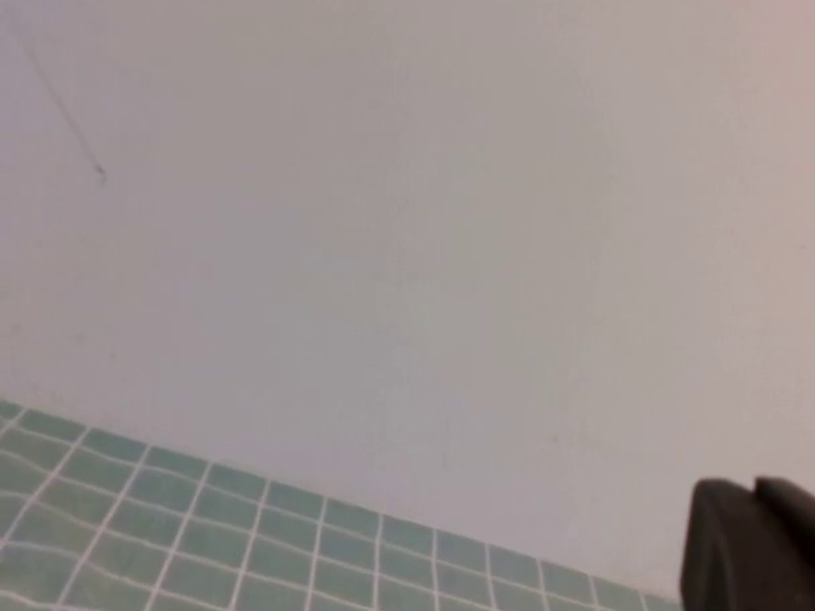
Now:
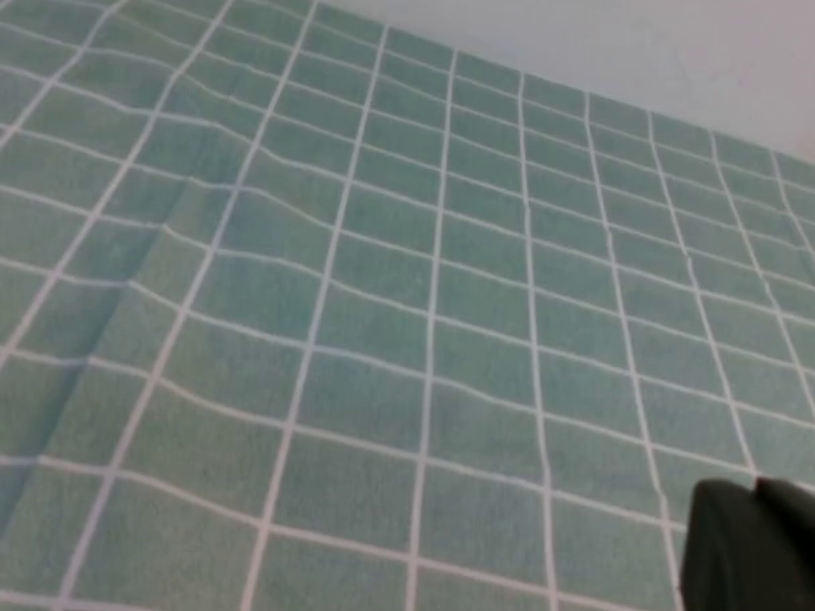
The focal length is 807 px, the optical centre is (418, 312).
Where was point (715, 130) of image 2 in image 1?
[541, 559]
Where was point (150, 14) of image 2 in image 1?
[65, 497]
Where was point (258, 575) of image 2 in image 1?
out of view
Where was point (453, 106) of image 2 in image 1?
[319, 559]
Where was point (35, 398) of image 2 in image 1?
out of view
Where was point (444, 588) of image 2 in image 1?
out of view
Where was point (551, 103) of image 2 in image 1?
[404, 545]
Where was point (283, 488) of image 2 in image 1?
out of view
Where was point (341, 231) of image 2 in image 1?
out of view
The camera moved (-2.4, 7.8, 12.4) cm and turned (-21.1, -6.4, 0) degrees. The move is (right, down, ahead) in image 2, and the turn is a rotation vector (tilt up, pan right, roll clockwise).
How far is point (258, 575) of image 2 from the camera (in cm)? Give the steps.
In image 1: out of view, so can't triangulate
Estimated depth ≈ 24.4 cm
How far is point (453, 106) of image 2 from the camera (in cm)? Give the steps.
In image 1: (319, 559)
Lens distortion: small
Without the rotation = (319, 559) rotated by (21.1, 6.4, 0) degrees = (413, 253)
Disparity in y = 253 - 106 = 147 px
Pixels from centre = 253 - 312 = -59 px
Depth = (focal length × move down - pixels from centre × move ahead) / disparity = (807 × 7.8 - (-59) × 12.4) / 147 = (6294.6 - (-731.6)) / 147 = 7026.2 / 147 = 47.8 cm
